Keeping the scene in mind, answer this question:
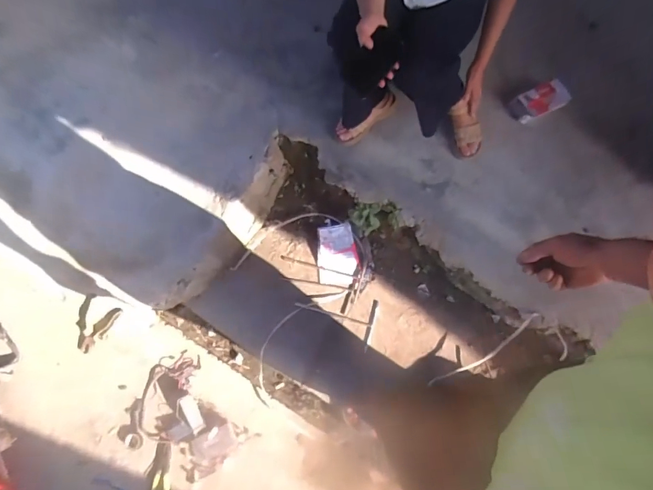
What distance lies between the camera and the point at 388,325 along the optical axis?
1.402 metres

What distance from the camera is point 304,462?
1.252m

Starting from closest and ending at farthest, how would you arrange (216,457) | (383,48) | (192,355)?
1. (383,48)
2. (216,457)
3. (192,355)

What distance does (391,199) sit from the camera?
4.537 ft

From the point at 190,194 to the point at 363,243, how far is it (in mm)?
638

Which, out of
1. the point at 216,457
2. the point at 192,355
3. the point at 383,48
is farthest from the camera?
the point at 192,355

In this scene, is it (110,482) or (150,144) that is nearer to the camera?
(110,482)

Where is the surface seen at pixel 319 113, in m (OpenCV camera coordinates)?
(-0.023, -0.489, 1.551)

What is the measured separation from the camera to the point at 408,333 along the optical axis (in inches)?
55.49

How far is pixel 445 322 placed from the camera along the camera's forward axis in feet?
4.725

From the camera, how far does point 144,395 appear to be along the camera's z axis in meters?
1.348

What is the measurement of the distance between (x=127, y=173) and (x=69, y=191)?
202 millimetres

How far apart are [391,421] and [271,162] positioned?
954mm

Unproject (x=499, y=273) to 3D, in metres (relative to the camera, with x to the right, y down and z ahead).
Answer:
(0.565, 0.094, 1.317)

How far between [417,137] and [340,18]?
0.502 metres

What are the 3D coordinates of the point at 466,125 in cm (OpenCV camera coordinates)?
(45.9, -38.9, 134.0)

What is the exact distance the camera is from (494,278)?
4.339 ft

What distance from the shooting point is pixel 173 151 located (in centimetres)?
154.2

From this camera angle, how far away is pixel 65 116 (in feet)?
5.236

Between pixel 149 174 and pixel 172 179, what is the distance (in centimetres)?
12.1

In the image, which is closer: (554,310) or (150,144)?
(554,310)

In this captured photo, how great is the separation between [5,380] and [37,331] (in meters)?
0.175
